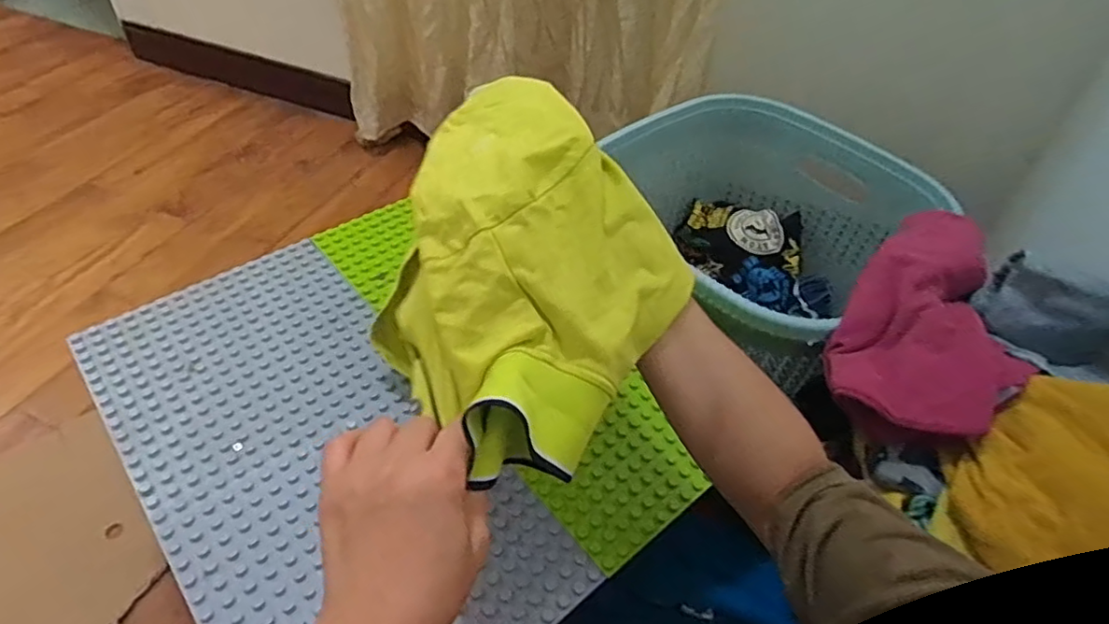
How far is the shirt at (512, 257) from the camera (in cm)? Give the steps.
Edges: (530, 78), (474, 488)
True span ≈ 26.8 cm
Span in the image = √((530 − 474)² + (488 − 78)²) = 414 px
Focal length ≈ 630 px
Depth = focal length × true span ÷ span in the image = 630 × 26.8 ÷ 414 = 40.8 cm
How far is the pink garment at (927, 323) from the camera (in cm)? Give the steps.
Edges: (936, 210), (937, 444)
True span ≈ 23.8 cm
Span in the image = √((937 − 936)² + (444 − 210)²) = 234 px
Depth = focal length × true span ÷ span in the image = 630 × 23.8 ÷ 234 = 64.1 cm
